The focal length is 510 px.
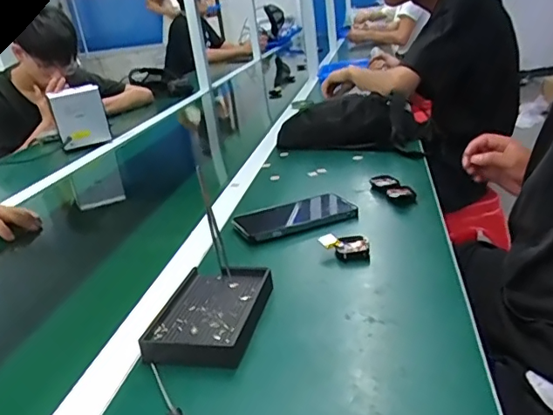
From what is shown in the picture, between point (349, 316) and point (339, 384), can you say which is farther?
point (349, 316)

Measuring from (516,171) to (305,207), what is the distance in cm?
36.6

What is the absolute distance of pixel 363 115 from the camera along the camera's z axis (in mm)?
962

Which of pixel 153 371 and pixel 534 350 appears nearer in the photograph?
pixel 153 371

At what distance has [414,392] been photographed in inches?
15.22

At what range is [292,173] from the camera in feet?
2.949

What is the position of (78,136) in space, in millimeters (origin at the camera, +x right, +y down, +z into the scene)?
(-497, -178, 1289)

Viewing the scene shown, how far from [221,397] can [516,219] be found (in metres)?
0.505

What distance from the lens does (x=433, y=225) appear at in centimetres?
63.7

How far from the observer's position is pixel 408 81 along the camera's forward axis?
1.233 metres

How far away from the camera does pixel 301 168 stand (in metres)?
0.919

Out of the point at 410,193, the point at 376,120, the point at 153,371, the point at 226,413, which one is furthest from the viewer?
the point at 376,120

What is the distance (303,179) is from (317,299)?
37.6 cm

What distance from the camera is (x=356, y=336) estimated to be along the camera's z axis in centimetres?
45.5

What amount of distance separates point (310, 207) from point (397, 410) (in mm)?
394

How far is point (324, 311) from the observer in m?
0.500

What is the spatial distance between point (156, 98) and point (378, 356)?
168.0 cm

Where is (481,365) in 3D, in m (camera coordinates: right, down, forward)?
(0.162, 0.125, 0.406)

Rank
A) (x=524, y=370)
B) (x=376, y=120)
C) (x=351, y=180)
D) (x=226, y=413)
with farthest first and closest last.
(x=376, y=120) > (x=351, y=180) > (x=524, y=370) > (x=226, y=413)

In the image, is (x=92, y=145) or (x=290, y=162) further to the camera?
(x=92, y=145)

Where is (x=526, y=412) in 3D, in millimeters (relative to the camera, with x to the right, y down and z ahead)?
(275, 226, 566)

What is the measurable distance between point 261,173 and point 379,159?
0.693ft

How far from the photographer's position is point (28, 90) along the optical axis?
1.564m
